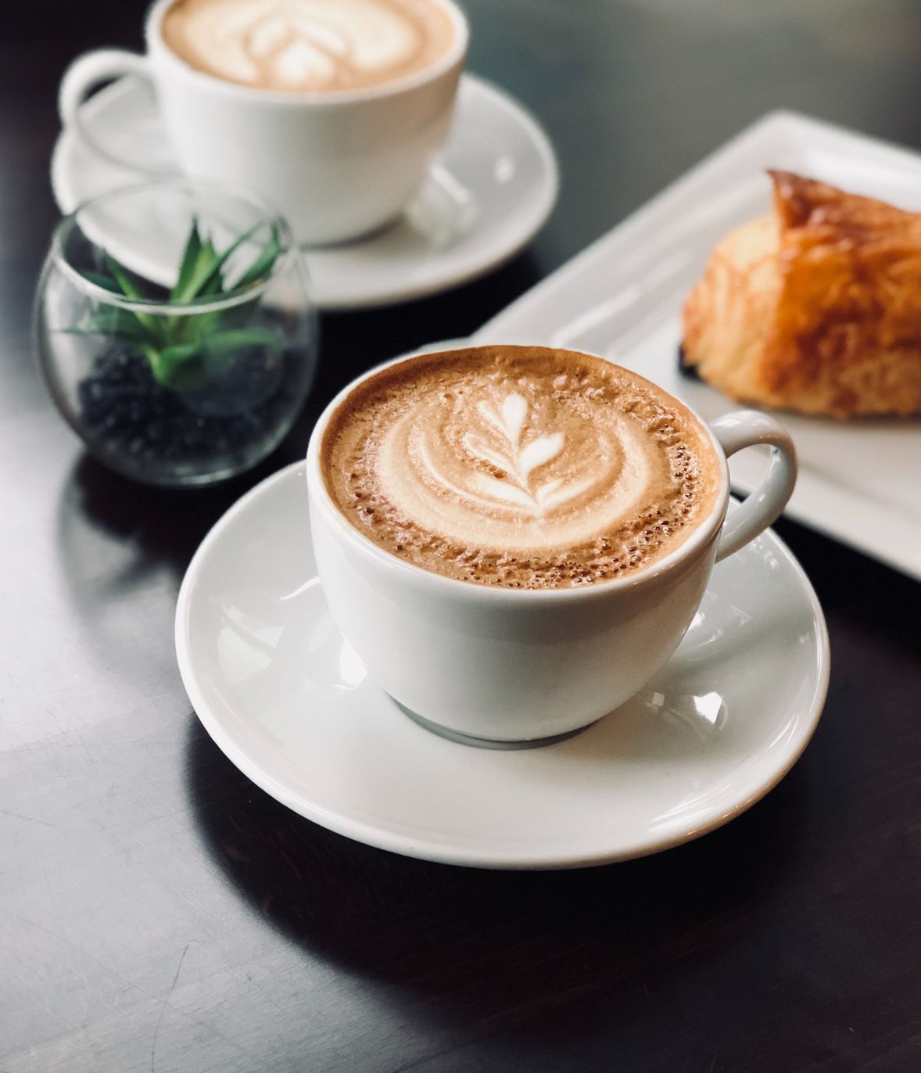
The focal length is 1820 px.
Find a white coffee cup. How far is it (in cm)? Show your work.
Position in the image: (530, 629)
Edge pixels: (354, 646), (779, 513)
Size in pixels = sqrt((779 - 354)^2 + (646 - 513)^2) = 445 px
True size ≈ 10.4 cm
Distance from the camera = focal length * true size / size in pixels = 1820 * 10.4 / 445 = 42.5 cm
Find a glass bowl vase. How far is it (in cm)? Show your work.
Position in the image: (176, 329)
Edge pixels: (144, 184), (210, 482)
Size in pixels = sqrt((210 - 144)^2 + (482 - 184)^2) = 305 px
True size ≈ 9.0 cm
Distance from the camera = focal length * true size / size in pixels = 1820 * 9.0 / 305 = 53.7 cm
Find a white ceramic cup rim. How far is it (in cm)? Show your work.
Position in the image: (499, 591)
Edge pixels: (317, 498), (709, 547)
Size in pixels = sqrt((709 - 317)^2 + (547 - 498)^2) = 395 px
True size ≈ 9.0 cm
Distance from the camera = focal length * true size / size in pixels = 1820 * 9.0 / 395 = 41.5 cm
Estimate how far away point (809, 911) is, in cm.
43.2
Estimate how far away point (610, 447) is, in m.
0.457
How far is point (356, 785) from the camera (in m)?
0.426
